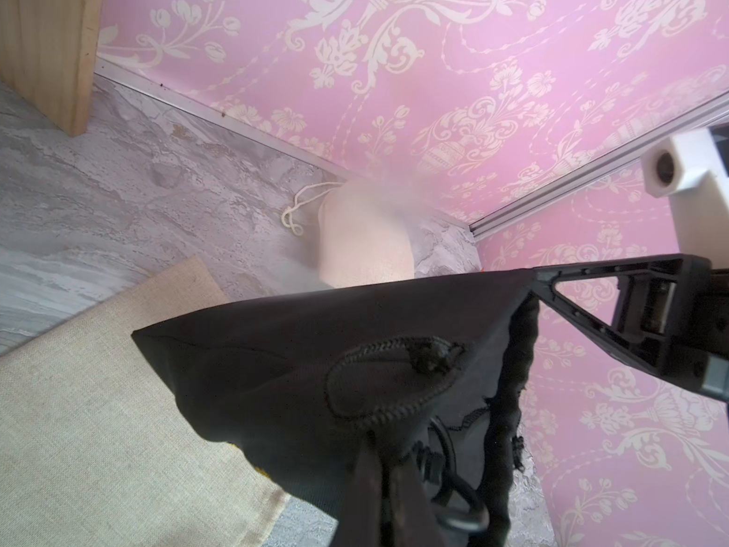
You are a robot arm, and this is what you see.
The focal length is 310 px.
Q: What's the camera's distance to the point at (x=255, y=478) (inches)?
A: ~12.3 in.
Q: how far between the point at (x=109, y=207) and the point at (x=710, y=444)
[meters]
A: ~0.935 m.
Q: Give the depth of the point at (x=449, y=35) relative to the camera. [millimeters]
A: ~388 mm.
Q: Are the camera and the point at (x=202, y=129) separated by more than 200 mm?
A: Yes.
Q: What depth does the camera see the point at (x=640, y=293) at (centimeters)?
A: ~17.7 cm.
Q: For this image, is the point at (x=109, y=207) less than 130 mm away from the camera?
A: No.
